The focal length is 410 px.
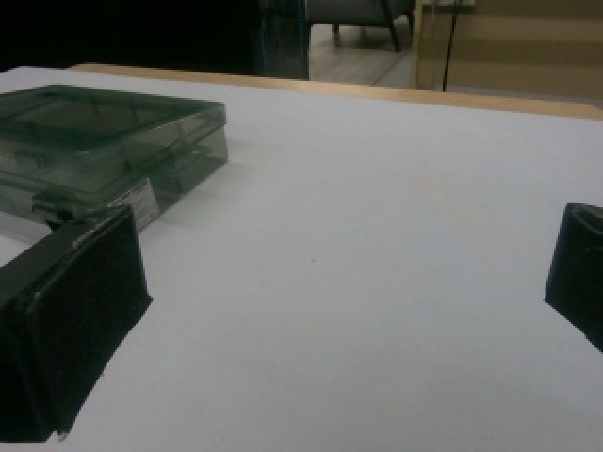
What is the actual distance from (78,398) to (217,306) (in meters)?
0.146

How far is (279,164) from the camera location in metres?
0.336

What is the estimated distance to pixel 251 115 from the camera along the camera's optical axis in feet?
1.397

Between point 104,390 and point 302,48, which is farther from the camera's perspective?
point 302,48

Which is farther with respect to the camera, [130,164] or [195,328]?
[130,164]

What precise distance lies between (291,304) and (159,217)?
0.422 ft

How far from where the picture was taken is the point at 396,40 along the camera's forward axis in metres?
3.268

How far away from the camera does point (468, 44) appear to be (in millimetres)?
1411

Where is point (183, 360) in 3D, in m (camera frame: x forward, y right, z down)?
(0.187, -0.053, 0.061)

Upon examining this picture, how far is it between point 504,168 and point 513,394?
19.1 centimetres

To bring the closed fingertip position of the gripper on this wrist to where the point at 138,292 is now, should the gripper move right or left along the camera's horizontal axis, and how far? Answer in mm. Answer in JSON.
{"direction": "left", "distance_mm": 46}

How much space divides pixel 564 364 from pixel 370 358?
8.0 centimetres

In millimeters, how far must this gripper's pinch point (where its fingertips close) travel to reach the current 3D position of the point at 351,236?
139

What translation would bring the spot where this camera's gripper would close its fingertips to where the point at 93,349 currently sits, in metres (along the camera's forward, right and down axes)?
(-0.042, -0.048, 0.014)

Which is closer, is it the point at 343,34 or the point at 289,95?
the point at 289,95

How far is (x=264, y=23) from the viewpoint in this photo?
165.3cm

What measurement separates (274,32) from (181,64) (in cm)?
49.4

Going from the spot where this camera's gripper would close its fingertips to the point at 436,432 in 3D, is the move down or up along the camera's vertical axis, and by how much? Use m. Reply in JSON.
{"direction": "down", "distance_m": 0.070}

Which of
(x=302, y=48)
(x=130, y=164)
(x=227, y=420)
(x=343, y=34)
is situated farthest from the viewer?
(x=343, y=34)

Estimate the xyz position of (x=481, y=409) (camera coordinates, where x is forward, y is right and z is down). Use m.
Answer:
(0.154, 0.069, 0.071)

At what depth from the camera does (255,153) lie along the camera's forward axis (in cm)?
35.7

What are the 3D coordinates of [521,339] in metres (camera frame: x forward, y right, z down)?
(0.177, 0.097, 0.051)

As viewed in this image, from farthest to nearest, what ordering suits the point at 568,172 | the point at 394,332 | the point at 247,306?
the point at 568,172 → the point at 247,306 → the point at 394,332

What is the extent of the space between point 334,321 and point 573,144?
264 mm

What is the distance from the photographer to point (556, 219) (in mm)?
245

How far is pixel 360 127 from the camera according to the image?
1.253 ft

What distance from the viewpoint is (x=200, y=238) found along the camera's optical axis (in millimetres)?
262
